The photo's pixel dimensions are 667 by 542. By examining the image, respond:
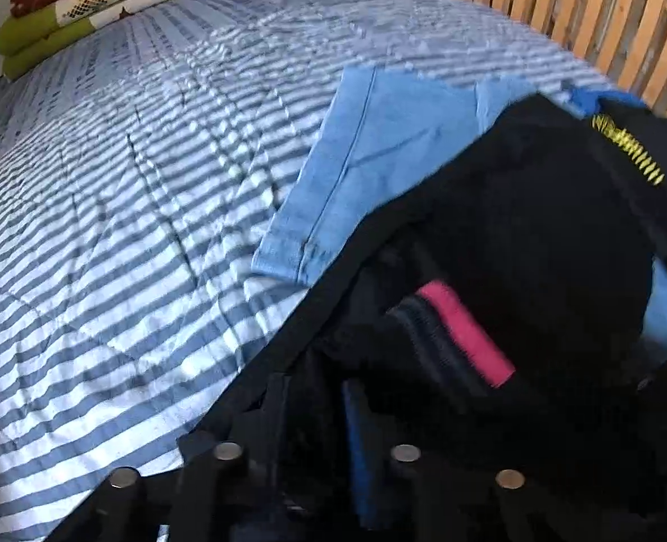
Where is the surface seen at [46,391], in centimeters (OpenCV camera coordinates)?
(-16.4, 6.6, 14.0)

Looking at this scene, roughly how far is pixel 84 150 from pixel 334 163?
0.24 m

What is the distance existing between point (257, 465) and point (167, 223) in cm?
17.4

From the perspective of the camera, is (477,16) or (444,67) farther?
(477,16)

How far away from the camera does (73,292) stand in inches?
6.83

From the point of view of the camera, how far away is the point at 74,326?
0.529ft

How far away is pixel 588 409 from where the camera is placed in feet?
0.36

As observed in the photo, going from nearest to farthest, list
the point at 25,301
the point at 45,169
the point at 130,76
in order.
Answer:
1. the point at 25,301
2. the point at 45,169
3. the point at 130,76

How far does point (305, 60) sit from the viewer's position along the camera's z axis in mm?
304

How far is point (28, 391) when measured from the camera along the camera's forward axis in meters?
0.14

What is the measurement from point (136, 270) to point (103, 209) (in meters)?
0.07

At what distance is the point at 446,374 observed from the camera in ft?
0.42

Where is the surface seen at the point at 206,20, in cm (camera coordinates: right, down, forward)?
(-20.9, -43.8, 45.7)

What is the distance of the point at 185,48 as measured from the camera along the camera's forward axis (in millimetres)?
362

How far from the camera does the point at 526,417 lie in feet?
0.38

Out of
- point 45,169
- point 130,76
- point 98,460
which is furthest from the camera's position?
point 130,76

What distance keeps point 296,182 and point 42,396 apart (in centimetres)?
20.0

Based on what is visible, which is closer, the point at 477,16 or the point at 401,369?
the point at 401,369

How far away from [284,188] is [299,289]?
70 mm

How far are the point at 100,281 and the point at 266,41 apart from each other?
33.1cm

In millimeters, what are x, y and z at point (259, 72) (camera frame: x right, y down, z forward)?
(-69, -194, 294)

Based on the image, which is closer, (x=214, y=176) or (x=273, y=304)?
(x=273, y=304)

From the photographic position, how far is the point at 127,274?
0.18 metres
